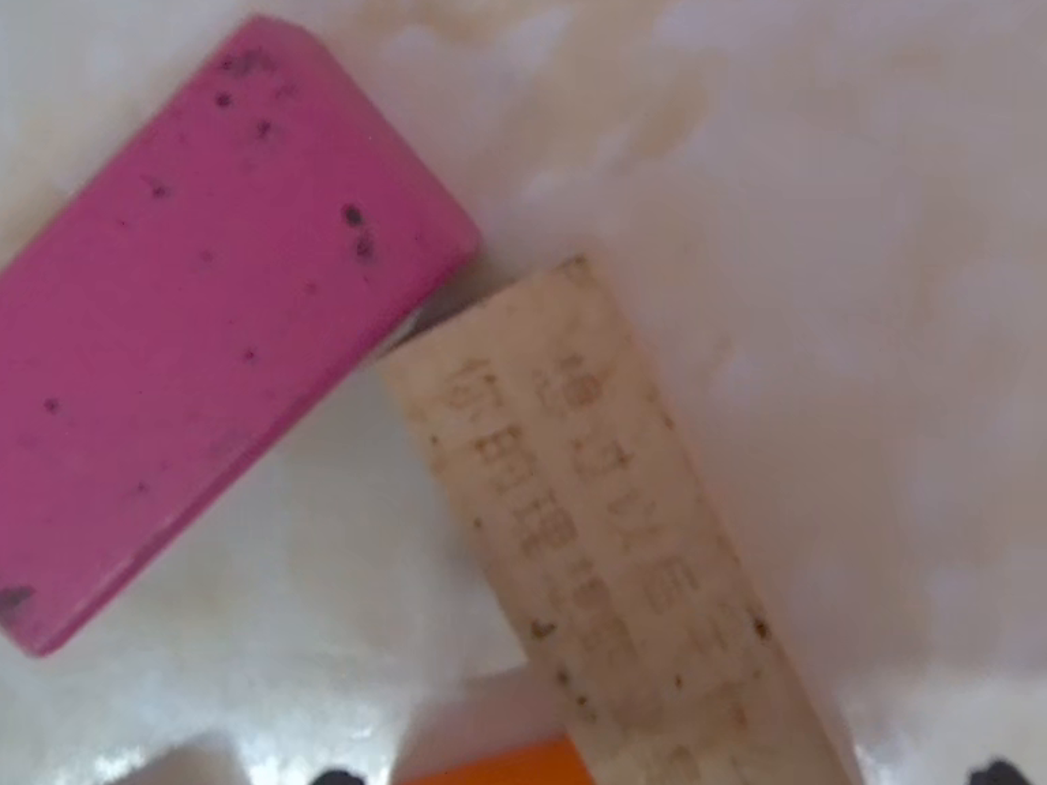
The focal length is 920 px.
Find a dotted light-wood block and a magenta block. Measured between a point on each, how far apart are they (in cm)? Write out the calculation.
Dotted light-wood block: at (530, 395), depth ≈ 9.1 cm
Magenta block: at (248, 248), depth ≈ 8.8 cm
Difference across the image ≈ 3.0 cm
Depth difference = 9.1 − 8.8 = 0.3 cm
Total distance = √(difference across the image² + depth difference²) = √(3.0² + 0.3²) = 3.0 cm
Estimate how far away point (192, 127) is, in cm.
8.6
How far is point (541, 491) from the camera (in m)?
0.093
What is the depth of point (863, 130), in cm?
10.2
